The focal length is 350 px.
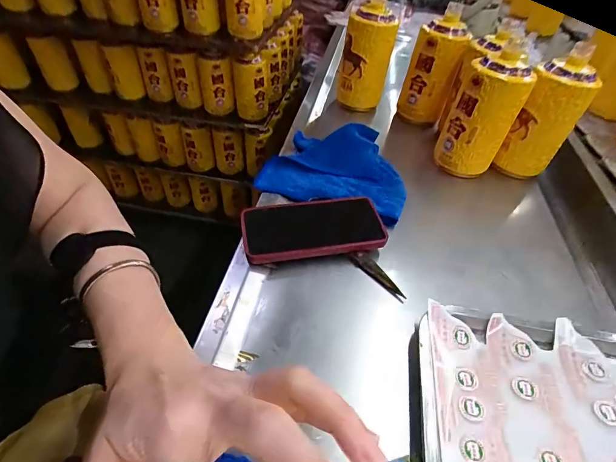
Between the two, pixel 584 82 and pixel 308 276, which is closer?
pixel 308 276

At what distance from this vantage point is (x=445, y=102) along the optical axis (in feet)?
2.19

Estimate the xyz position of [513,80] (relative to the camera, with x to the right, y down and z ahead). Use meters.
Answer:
(0.276, -0.202, 0.489)

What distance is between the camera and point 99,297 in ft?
0.82

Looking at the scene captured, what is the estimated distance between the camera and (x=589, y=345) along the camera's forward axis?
0.35 meters

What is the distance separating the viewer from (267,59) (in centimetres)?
99.0

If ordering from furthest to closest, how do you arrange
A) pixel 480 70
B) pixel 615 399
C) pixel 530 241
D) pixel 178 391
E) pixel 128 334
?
1. pixel 530 241
2. pixel 480 70
3. pixel 615 399
4. pixel 128 334
5. pixel 178 391

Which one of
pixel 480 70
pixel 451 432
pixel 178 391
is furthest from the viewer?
pixel 480 70

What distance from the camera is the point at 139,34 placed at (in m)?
0.93

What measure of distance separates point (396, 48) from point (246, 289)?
2.982ft

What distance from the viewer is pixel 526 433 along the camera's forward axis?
292 millimetres

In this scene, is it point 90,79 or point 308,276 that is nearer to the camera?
point 308,276

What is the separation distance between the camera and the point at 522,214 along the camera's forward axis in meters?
0.64

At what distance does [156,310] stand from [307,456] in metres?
0.17

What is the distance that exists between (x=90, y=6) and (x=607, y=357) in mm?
1230

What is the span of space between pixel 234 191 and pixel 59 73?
0.61m

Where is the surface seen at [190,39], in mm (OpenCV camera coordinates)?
(-295, -478, 901)

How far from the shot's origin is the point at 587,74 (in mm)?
512

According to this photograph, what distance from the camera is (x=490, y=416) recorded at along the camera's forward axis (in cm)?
29.8

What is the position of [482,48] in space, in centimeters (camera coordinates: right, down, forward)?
(28.4, -29.8, 59.4)

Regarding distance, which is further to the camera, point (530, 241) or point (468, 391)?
point (530, 241)

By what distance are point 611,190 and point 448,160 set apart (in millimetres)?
234

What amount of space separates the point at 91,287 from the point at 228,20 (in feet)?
2.66
